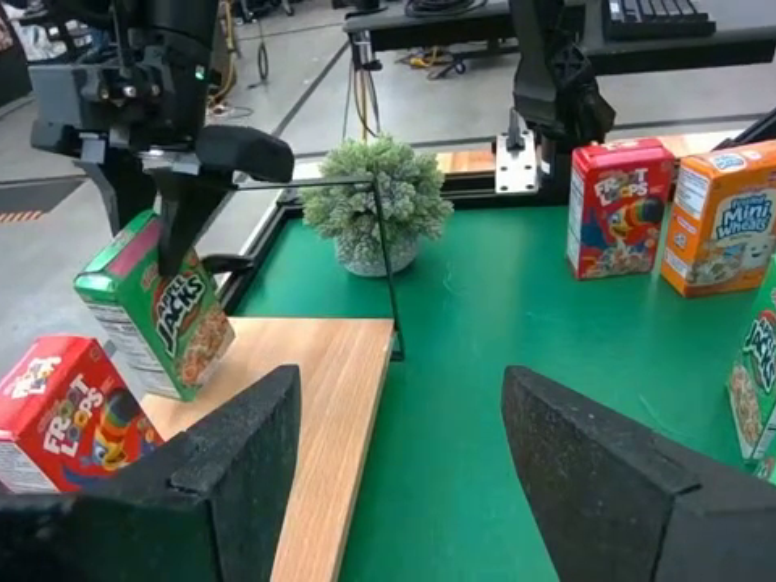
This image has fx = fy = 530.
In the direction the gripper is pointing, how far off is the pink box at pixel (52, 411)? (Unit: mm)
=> 142 mm
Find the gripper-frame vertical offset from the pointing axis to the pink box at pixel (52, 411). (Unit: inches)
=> 3.8 in down
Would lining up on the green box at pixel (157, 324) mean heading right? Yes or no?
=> No
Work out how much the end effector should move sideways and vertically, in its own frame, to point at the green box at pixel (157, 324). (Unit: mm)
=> 149 mm left, 87 mm down
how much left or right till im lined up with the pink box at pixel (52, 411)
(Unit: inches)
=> 6.8 in left
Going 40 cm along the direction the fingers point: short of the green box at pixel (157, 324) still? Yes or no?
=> No
